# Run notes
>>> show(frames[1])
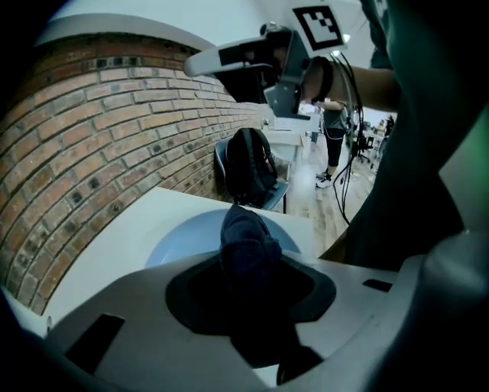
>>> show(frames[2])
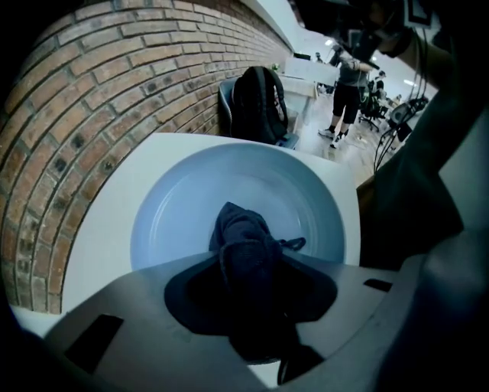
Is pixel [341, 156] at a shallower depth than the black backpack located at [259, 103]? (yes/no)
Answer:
No.
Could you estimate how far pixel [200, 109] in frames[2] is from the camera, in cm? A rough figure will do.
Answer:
Approximately 48 cm.
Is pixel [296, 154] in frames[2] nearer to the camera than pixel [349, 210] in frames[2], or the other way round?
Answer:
Pixel [349, 210] in frames[2].
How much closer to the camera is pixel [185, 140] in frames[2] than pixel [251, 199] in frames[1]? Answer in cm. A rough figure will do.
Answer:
53 cm.
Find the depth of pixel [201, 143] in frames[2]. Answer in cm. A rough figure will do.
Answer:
Approximately 24 cm.
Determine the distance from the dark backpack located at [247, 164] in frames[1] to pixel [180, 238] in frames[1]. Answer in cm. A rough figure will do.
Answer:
Approximately 60 cm.
